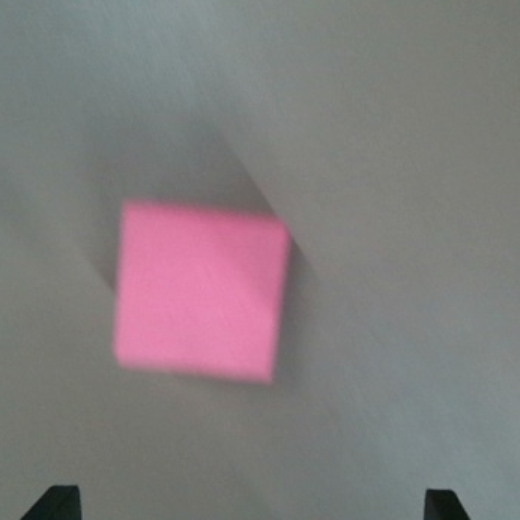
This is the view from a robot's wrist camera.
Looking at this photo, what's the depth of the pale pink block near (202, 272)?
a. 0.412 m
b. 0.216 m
b. 0.216 m

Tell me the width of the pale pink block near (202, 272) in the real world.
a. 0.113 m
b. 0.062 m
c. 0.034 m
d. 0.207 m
b. 0.062 m

